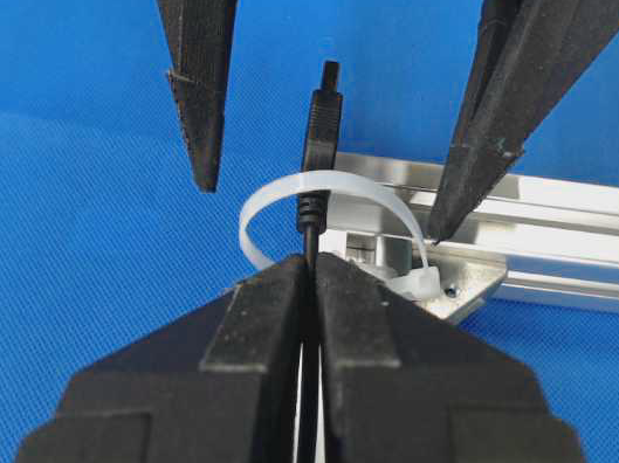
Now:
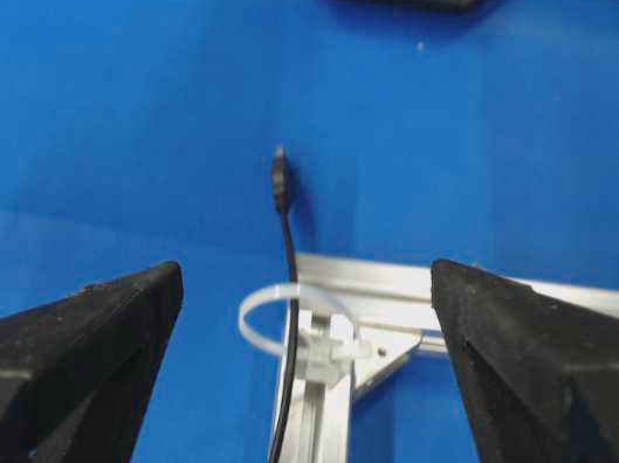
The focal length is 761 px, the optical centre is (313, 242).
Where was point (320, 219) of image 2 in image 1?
[353, 112]
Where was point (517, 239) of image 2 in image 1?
out of view
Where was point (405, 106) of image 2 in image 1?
out of view
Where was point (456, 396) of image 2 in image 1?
[552, 357]
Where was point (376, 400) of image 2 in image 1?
hidden
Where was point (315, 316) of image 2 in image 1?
[351, 237]
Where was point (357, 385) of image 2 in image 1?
hidden
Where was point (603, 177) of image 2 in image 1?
out of view
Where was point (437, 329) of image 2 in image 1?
[531, 258]
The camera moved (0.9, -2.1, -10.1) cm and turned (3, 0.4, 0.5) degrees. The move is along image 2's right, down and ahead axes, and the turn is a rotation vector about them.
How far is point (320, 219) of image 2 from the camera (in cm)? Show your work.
Same point in image 1: (353, 112)
Lens distortion: small
With the camera's turn undone = (353, 112) rotated by (-3, -0.4, -0.5) degrees = (346, 152)
Shift in y = 152 - 219 = -67 px
Pixels from centre = 152 - 242 = -90 px
Depth = (focal length * move down - pixels from centre * move ahead) / shift = (761 * (-2.1) - (-90) * (-10.1)) / (-67) = (-1598.1 - 909) / (-67) = -2507.1 / (-67) = 37.4 cm
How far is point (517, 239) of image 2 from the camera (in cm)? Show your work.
Same point in image 1: out of view, so can't triangulate
Depth by eye ≈ 38.2 cm
